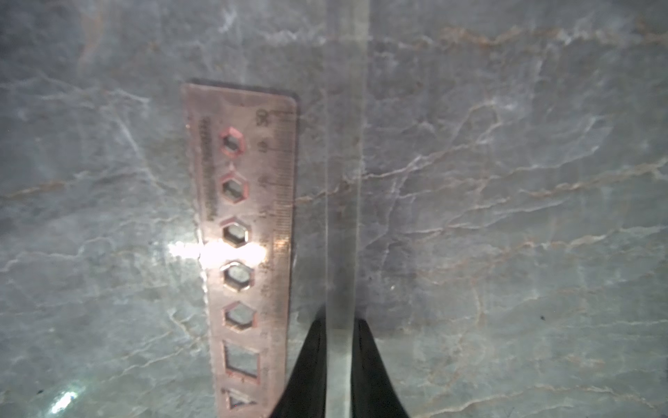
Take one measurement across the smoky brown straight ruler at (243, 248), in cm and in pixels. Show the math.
Physical size ≈ 3.3 cm
Endpoints: (200, 253), (290, 243)
Apparent size = sqrt((290 - 200)^2 + (253 - 243)^2) = 91 px
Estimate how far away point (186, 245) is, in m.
0.09
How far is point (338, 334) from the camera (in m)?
0.10
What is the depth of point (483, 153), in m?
0.08
